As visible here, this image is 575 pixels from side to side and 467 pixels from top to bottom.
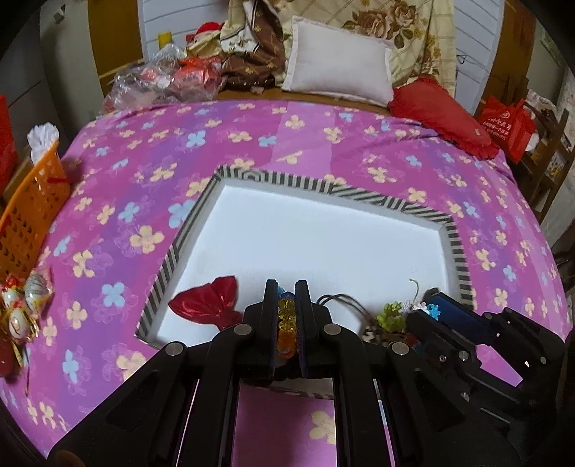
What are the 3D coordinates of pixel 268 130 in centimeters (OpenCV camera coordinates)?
(-3.1, -20.3, 39.6)

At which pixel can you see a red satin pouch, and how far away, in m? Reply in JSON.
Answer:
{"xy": [208, 302], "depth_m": 0.185}

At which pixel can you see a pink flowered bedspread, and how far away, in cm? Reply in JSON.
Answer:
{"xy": [144, 180], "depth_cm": 30.6}

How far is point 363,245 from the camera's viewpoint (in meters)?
0.25

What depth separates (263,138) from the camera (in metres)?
0.38

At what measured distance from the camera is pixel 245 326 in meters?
0.08

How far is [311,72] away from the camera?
0.60 meters

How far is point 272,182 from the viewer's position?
0.27m

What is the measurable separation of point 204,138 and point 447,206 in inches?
18.19

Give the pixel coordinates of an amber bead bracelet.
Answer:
(286, 323)

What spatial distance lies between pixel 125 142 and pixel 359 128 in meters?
0.52

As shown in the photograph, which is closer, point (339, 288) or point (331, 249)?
point (339, 288)

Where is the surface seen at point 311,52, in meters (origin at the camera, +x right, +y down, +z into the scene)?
(0.096, -0.649, 0.584)

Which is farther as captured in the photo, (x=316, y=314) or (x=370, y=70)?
(x=370, y=70)

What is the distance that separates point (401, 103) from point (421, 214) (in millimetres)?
564

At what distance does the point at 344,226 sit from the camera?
0.866 feet

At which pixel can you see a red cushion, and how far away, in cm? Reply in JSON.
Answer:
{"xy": [442, 115], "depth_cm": 48.4}

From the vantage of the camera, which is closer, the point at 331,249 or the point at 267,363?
the point at 267,363

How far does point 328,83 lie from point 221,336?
78.2 centimetres

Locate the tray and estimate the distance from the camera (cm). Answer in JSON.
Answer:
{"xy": [306, 237], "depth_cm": 25.2}

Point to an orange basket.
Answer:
(29,212)

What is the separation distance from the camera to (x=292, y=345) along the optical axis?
0.394 ft

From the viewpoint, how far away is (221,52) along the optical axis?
0.57m
